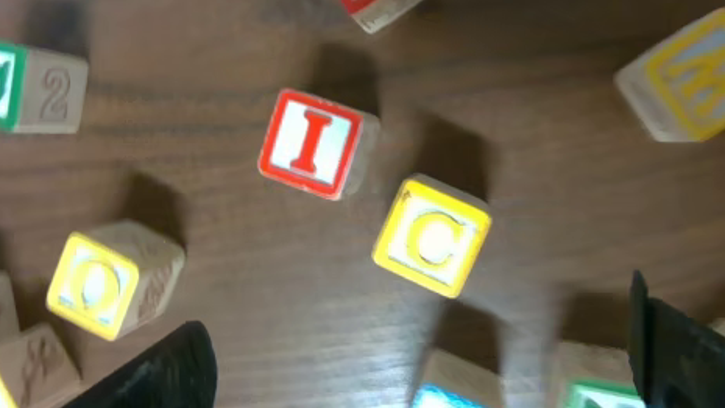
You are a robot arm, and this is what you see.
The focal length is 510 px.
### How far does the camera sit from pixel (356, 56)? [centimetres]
19.1 centimetres

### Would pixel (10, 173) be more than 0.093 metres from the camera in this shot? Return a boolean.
true

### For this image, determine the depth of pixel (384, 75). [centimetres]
19.0 centimetres

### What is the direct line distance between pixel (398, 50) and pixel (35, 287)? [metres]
0.185 metres

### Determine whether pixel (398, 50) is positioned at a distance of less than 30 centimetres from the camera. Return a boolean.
true

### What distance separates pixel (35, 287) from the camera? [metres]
0.232 metres

